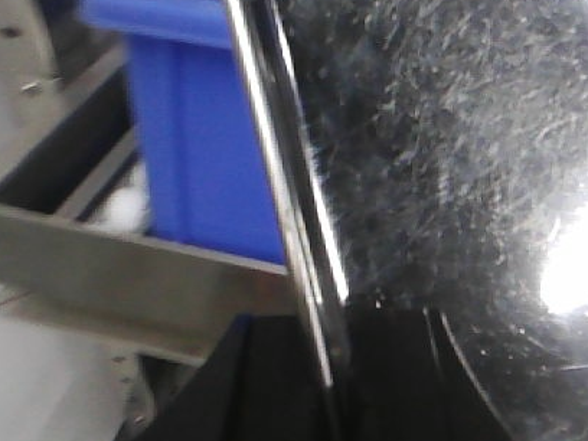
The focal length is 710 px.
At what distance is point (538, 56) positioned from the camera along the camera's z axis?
13.7cm

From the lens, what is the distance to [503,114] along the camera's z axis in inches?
5.42

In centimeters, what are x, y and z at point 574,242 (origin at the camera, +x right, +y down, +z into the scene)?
(5.5, 0.4, 13.8)

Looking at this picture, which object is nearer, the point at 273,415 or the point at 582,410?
the point at 273,415

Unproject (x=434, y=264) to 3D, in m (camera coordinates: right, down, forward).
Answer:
(0.027, 0.008, 0.136)

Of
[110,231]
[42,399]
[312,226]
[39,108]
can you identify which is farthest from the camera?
[42,399]

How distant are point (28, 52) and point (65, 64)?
2.9 centimetres

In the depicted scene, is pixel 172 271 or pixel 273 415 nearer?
pixel 273 415

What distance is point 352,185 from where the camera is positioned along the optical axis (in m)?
0.13

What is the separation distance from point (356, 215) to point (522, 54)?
47 mm

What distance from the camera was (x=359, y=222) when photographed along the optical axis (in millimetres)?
131

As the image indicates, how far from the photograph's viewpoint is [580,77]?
0.14m

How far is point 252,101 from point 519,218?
0.06 m

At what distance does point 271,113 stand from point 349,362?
0.05 m

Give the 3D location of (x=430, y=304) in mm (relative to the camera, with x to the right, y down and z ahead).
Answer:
(26, 16, 136)

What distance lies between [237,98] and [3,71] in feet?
1.06

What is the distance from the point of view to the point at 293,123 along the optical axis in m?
0.13

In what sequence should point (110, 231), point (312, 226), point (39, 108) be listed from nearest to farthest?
1. point (312, 226)
2. point (110, 231)
3. point (39, 108)

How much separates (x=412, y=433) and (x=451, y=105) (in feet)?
0.24

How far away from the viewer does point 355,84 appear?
13.3cm

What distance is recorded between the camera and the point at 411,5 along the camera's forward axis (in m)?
0.14

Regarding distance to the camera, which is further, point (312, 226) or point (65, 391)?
point (65, 391)

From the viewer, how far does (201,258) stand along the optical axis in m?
0.43
